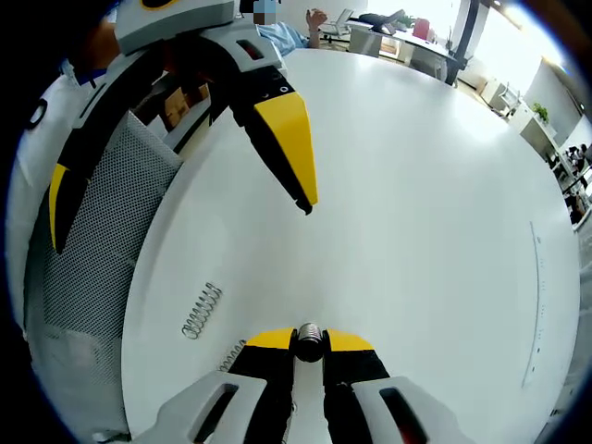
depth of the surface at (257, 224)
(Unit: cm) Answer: Its depth is about 17.6 centimeters.
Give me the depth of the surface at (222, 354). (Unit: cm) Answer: 13.5 centimeters, roughly.
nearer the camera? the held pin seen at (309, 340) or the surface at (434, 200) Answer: Closer: the held pin seen at (309, 340)
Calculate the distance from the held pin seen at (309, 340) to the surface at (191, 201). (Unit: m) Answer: It comes to 0.184 meters.
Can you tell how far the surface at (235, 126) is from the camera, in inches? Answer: Roughly 9.1 inches from the viewpoint.
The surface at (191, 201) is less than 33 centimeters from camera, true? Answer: yes
